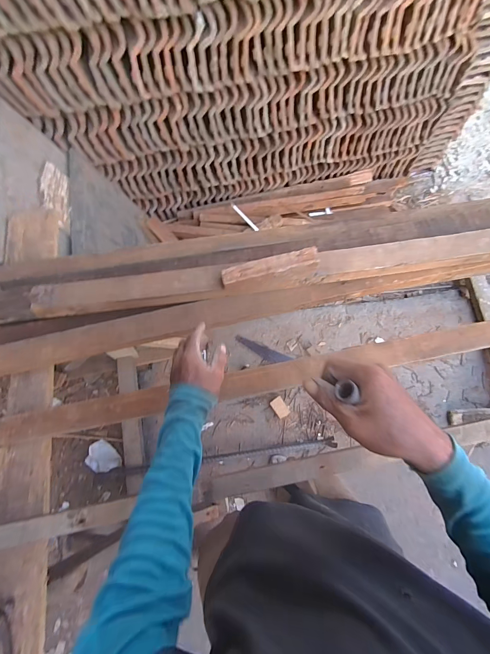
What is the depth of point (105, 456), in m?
1.282
